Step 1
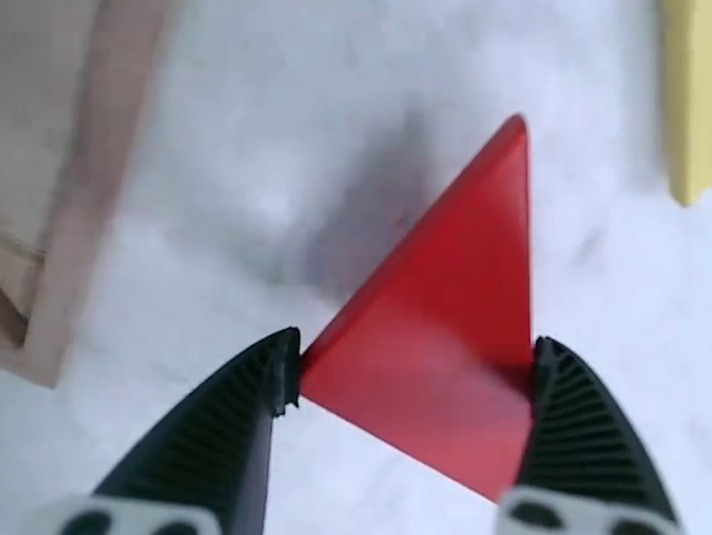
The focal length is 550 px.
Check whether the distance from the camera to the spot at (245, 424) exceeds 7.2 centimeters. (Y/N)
Y
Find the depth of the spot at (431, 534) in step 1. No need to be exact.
18 centimeters from the camera.
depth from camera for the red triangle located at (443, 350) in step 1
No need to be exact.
11 centimeters.
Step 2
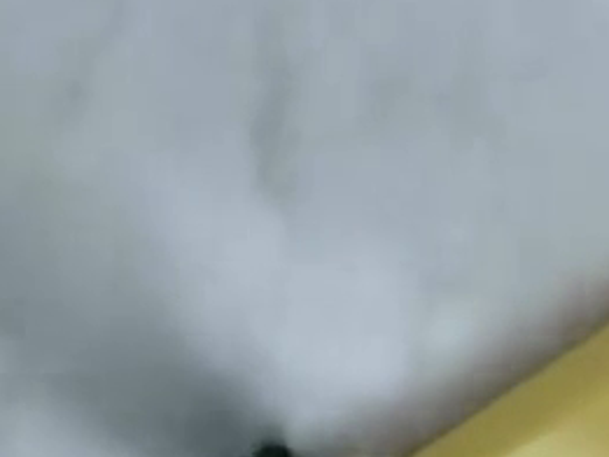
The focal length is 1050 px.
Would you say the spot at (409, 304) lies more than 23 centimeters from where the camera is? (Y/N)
N
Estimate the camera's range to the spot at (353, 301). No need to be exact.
The spot at (353, 301) sits about 11 centimeters away.
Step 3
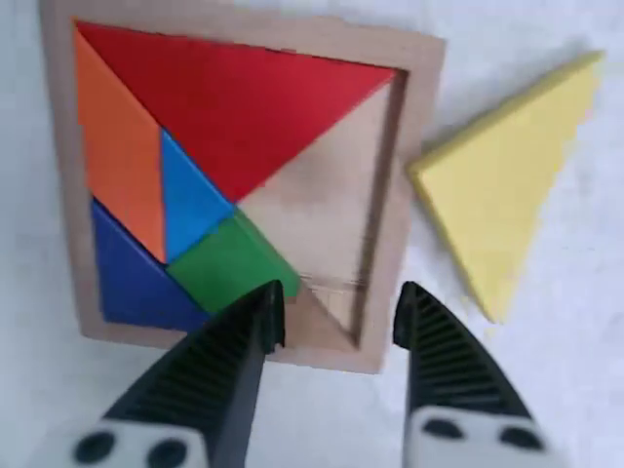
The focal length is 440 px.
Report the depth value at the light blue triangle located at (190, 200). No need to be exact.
About 16 centimeters.
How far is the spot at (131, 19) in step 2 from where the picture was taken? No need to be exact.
That's 10 centimeters.
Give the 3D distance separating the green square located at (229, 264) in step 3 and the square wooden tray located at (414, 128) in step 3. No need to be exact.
Approximately 8 centimeters.
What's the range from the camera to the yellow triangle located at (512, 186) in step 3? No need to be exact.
It's 15 centimeters away.
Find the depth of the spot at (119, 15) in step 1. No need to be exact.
Depth: 10 centimeters.
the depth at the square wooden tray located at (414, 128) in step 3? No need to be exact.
Estimated at 15 centimeters.
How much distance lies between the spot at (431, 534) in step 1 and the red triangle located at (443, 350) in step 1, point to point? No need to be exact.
I get 9 centimeters.
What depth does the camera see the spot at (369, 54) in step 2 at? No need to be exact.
The depth is 10 centimeters.
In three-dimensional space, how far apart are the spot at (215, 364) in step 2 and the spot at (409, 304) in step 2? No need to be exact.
Roughly 2 centimeters in a straight line.
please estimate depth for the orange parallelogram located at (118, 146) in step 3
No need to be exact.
Close to 15 centimeters.
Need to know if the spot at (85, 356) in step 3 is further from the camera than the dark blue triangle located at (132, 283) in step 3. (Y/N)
Y
